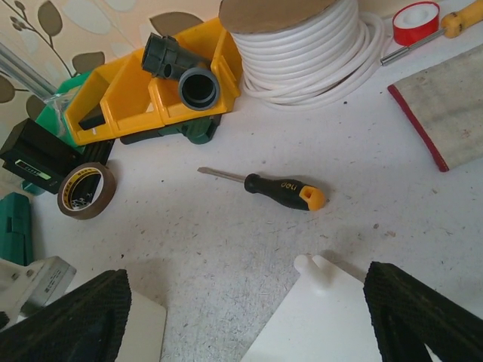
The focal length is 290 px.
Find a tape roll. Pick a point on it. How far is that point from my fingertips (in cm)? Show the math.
Where the fingertips would meet: pixel (242, 280), depth ~ 9.6 cm
Tape roll: pixel (71, 209), depth ~ 48.7 cm
Forward = object depth - fingertip depth = 48.7 - 9.6 = 39.1 cm
Right of the fingertips ~ -28.2 cm
Down from the fingertips ~ 1.6 cm
Distance = sqrt(forward**2 + right**2 + down**2) = sqrt(39.1**2 + (-28.2)**2 + 1.6**2) = 48.2 cm
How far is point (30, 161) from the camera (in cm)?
51.4
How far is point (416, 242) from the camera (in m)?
0.249
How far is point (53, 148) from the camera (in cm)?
55.6
